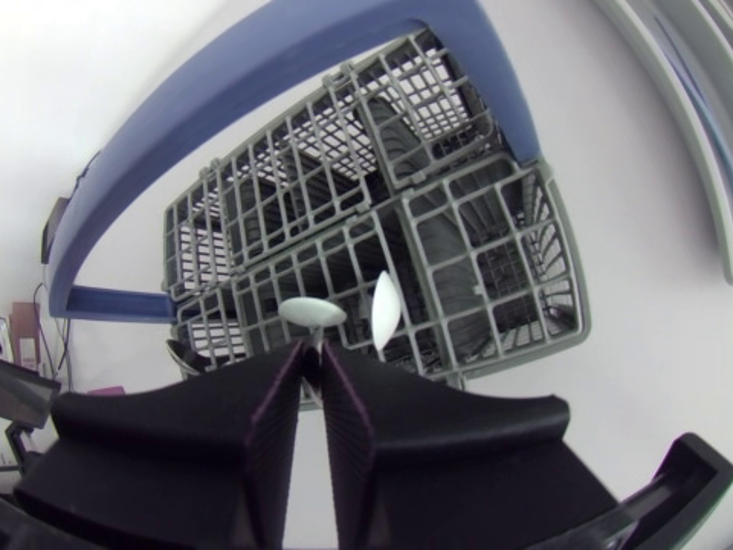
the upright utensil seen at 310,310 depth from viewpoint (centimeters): 12.3
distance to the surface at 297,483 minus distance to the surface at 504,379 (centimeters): 7.1
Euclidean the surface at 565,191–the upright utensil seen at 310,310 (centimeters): 19.1
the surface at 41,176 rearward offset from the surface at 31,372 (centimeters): 9.2
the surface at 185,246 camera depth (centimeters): 20.2
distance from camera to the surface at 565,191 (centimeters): 20.6
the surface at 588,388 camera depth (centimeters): 19.1
